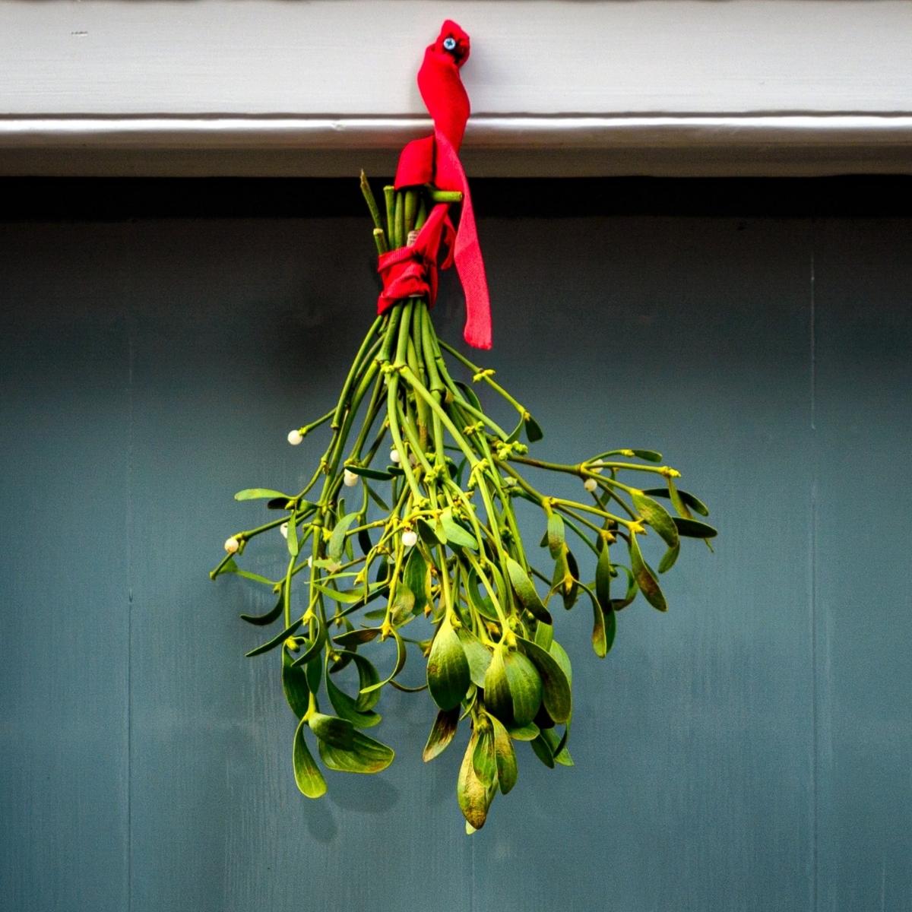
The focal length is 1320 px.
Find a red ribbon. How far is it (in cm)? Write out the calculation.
Position in the image: (448, 172)
Edges: (443, 24), (470, 345)
Apparent size = √((470 - 443)² + (345 - 24)²) = 322 px
True size ≈ 17.2 cm
Distance = focal length × true size / apparent size = 1320 × 17.2 / 322 = 70.5 cm
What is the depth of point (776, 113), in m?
0.73
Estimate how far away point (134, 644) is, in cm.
84.2
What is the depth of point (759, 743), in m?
0.84
